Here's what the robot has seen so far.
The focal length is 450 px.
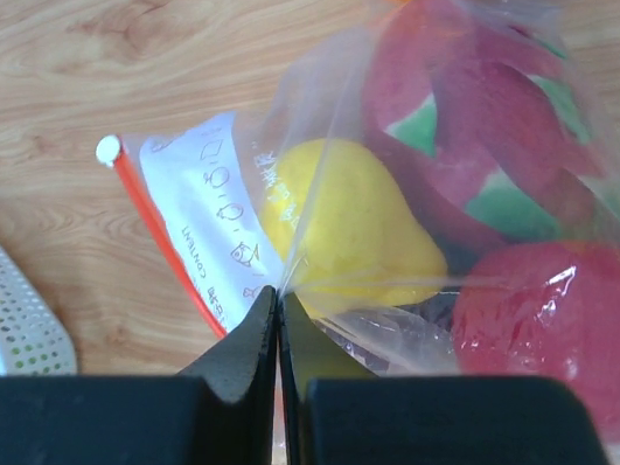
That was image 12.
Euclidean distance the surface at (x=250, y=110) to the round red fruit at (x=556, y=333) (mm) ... 251
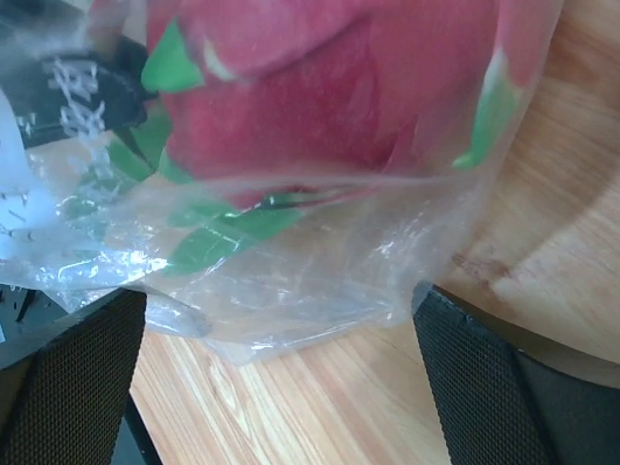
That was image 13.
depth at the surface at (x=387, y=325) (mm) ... 166
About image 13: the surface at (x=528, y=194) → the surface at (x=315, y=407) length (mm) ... 114
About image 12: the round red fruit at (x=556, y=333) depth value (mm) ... 163
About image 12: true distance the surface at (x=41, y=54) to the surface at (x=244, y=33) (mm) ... 262
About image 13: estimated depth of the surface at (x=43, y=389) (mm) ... 84
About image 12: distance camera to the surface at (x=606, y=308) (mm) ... 162
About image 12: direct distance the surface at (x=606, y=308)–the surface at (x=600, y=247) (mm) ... 26
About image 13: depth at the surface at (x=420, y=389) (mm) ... 157
